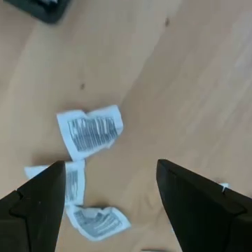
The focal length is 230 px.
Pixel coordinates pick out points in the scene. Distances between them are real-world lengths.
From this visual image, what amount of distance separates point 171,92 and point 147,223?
137 millimetres

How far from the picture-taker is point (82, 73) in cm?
18.9

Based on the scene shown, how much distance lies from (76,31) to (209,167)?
0.176 metres

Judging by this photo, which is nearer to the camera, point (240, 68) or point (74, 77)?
point (74, 77)

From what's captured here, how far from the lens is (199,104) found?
21.5 centimetres

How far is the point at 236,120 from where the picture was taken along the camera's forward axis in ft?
0.738

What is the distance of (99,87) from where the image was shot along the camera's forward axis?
0.195 meters

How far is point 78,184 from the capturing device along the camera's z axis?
0.698ft

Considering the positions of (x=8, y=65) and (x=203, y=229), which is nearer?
(x=203, y=229)

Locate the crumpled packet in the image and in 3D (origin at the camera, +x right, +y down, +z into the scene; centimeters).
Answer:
(90,131), at (-3.2, 0.5, 19.7)

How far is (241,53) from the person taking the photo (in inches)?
8.15

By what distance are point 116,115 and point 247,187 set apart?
15.9 centimetres

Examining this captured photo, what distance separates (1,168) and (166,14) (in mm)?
197

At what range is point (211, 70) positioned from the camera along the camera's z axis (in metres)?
0.208

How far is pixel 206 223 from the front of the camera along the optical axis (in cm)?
7.3

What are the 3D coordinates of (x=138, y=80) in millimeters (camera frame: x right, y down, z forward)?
(10, -40, 201)

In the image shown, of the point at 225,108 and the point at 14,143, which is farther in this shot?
the point at 225,108

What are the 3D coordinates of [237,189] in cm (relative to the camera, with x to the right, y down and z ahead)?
(11.1, 6.5, 25.0)
